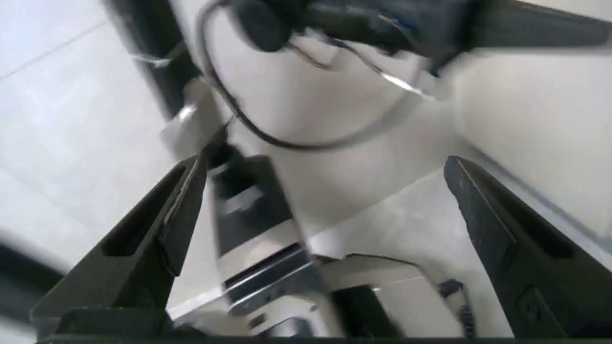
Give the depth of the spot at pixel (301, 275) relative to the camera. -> 443 millimeters.
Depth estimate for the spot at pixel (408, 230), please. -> 919 millimeters.
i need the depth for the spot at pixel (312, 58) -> 715 millimeters.
